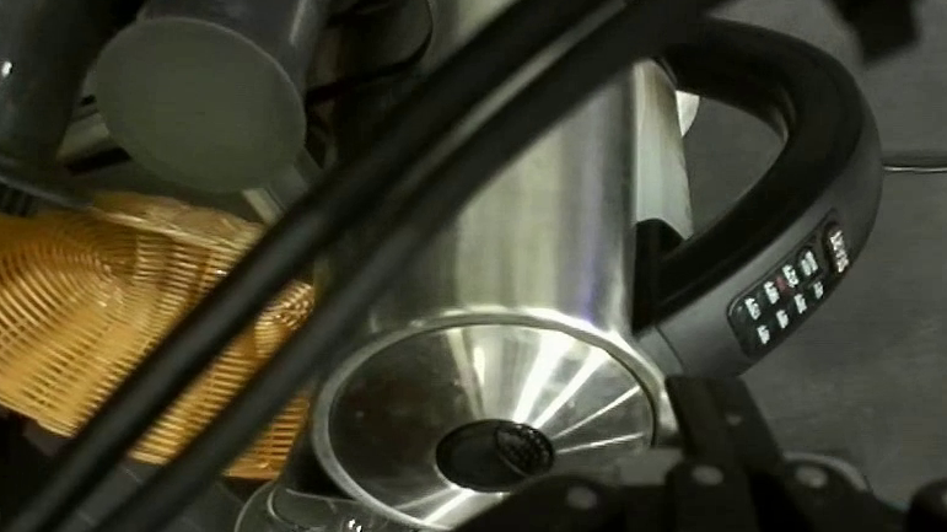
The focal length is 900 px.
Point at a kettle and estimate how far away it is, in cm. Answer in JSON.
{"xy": [563, 300], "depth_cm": 26.0}
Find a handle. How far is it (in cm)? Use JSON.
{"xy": [731, 288], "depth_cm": 27.0}
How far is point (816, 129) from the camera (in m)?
0.297
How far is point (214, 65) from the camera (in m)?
0.259
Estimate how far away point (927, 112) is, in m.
0.486
